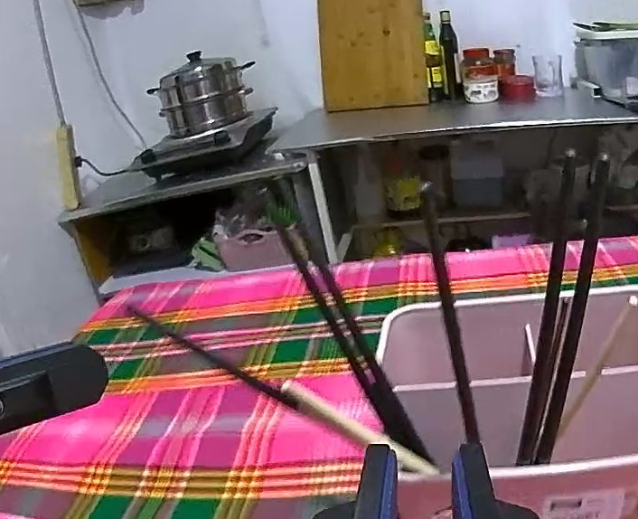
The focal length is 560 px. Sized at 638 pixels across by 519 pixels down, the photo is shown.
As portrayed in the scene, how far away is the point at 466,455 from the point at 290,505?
28.9 cm

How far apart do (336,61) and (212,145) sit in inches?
19.56

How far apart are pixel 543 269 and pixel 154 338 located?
457 millimetres

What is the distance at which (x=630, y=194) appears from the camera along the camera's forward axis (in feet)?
4.719

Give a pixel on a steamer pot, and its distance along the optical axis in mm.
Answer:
(206, 93), 1447 mm

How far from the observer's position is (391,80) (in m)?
1.568

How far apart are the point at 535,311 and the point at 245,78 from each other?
162.0cm

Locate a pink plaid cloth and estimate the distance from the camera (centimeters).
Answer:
(106, 512), 39.1 centimeters

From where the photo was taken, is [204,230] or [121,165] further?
[121,165]

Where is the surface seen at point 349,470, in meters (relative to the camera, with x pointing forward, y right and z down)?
(0.375, 0.019, 0.149)

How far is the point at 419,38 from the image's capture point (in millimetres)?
1498

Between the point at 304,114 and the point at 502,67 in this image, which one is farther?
the point at 304,114

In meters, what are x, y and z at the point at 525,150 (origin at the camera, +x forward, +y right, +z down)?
(1.548, 0.598, -0.334)

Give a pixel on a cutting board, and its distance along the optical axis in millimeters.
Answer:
[373,33], 1542 millimeters

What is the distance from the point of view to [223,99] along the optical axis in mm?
1468

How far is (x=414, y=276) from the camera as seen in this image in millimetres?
632

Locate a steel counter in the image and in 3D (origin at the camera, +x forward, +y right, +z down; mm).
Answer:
(513, 117), at (1242, 450, -349)

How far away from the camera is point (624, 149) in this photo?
1414 mm

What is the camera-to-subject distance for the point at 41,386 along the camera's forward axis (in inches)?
5.80

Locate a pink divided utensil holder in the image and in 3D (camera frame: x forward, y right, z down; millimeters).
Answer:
(604, 495), at (206, 124, 103)

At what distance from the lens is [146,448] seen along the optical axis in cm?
45.0

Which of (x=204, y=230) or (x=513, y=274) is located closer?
(x=513, y=274)
